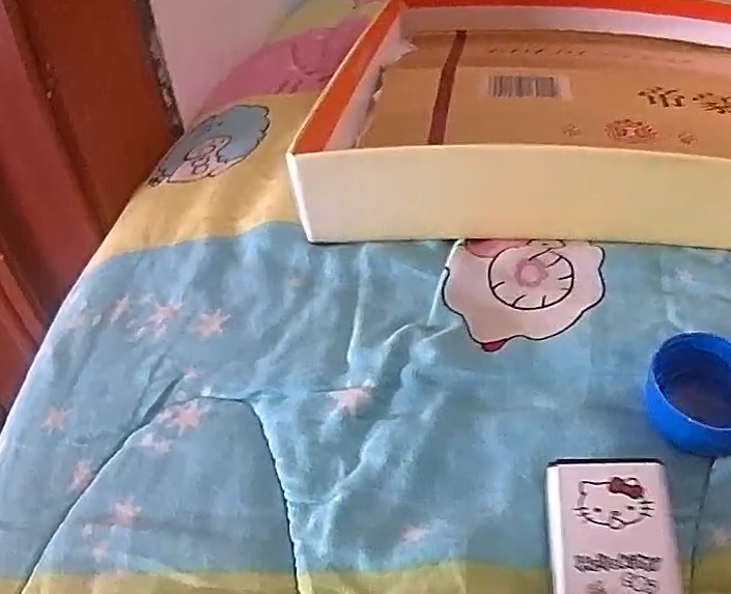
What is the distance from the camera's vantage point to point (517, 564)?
11.8cm

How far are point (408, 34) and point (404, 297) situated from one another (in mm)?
249

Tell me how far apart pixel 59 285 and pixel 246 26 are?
0.240 m

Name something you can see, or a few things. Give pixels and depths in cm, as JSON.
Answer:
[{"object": "shallow cardboard tray", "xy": [620, 193], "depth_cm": 18.1}]

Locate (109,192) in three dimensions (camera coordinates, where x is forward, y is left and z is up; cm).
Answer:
(27.5, 11.7, 5.3)

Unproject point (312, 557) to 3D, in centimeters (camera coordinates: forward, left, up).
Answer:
(12.7, 1.2, -5.4)

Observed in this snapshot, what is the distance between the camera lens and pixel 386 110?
0.282 metres

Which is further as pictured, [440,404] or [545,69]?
[545,69]

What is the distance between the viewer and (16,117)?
236 mm

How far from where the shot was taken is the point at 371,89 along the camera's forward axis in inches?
11.58

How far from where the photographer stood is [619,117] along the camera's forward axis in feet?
0.836

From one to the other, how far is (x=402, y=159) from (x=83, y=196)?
0.158m

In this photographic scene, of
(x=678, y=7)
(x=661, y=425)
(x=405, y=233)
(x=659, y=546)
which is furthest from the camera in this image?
(x=678, y=7)

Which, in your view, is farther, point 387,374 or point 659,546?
point 387,374

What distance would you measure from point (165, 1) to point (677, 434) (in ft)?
1.059

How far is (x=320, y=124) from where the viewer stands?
0.223 m

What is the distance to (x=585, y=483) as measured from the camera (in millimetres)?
120

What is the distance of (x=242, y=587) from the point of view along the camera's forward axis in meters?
0.125
